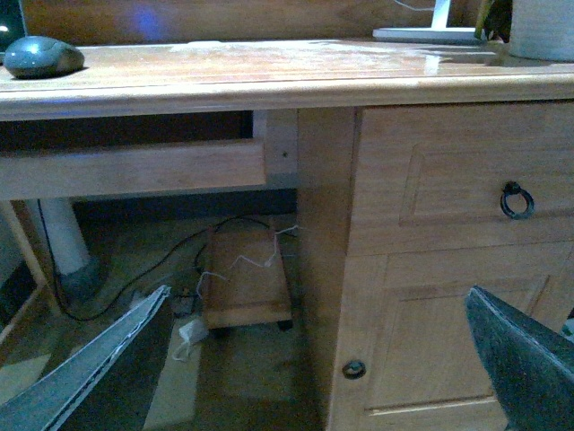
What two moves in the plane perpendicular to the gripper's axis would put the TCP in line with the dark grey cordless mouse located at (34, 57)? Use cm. left by 27.4 / up by 3.1
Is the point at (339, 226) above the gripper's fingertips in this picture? yes
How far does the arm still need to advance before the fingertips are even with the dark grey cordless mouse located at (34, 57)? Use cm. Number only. 32.9
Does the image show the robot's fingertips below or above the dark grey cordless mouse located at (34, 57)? below
